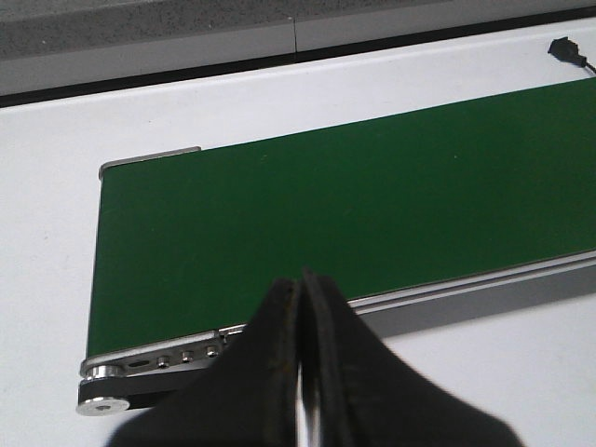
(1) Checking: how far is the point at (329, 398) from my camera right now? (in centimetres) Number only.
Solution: 6.7
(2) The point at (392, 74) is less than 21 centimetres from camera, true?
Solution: nope
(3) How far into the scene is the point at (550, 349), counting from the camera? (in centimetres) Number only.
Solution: 32.1
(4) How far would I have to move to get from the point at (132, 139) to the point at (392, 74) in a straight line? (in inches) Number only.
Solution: 11.4
